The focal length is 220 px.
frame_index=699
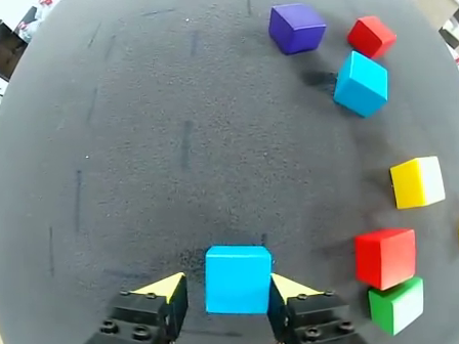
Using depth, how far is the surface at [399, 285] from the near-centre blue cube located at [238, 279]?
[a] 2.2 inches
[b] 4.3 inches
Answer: [b] 4.3 inches
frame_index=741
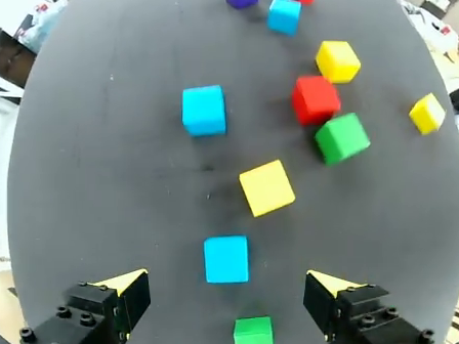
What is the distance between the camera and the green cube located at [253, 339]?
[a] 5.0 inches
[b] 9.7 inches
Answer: [a] 5.0 inches
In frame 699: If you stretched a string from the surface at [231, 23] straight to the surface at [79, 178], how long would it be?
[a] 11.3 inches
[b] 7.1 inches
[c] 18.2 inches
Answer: [b] 7.1 inches
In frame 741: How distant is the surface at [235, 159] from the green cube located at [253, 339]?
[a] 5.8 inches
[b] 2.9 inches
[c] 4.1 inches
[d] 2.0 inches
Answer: [a] 5.8 inches
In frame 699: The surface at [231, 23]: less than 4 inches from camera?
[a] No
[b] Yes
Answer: [a] No
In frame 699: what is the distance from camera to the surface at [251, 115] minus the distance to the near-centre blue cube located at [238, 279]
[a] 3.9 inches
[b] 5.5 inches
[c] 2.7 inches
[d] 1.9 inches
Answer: [d] 1.9 inches
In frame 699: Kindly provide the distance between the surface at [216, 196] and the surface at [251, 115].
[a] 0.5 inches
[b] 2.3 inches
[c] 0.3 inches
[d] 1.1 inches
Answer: [b] 2.3 inches
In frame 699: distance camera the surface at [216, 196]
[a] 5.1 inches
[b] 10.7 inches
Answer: [a] 5.1 inches
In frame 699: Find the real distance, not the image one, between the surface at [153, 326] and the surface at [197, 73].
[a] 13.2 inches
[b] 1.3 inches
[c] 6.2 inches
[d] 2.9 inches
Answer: [c] 6.2 inches
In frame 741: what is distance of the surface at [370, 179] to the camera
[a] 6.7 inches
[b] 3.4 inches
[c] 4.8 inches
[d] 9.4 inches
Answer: [a] 6.7 inches
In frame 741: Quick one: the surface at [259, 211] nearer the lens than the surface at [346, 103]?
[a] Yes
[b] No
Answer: [a] Yes
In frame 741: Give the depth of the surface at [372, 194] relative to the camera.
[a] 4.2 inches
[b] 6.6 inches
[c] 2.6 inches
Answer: [b] 6.6 inches
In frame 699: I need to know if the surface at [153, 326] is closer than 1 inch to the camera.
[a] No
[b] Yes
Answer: [a] No
